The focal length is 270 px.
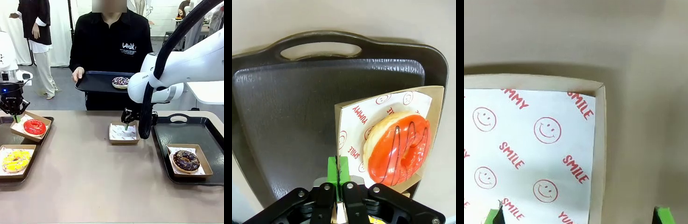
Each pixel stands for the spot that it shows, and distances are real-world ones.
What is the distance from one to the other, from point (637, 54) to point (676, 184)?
87mm

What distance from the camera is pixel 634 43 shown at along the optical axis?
0.150m

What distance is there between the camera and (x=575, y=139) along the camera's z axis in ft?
0.535

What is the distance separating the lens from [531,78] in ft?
0.495

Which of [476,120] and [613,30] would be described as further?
[476,120]

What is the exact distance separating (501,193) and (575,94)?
0.090 meters

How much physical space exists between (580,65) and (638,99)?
0.040 metres

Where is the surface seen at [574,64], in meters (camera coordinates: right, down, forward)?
(-0.001, -0.028, 0.158)

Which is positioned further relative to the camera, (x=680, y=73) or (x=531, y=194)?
(x=531, y=194)

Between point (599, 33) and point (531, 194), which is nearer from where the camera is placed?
point (599, 33)

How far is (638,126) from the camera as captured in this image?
0.523 feet

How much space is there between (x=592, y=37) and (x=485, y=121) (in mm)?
86

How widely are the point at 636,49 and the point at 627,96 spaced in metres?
0.029

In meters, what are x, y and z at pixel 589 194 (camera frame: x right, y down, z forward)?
(0.009, 0.054, 0.170)

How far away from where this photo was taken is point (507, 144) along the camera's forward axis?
0.562 feet

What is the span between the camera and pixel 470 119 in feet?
0.560

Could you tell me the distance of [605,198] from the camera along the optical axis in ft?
0.566

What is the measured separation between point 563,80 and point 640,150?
64mm

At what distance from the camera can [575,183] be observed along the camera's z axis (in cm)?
17.0

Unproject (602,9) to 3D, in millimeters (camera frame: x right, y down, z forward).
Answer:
(16, -60, 149)

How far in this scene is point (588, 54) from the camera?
156mm
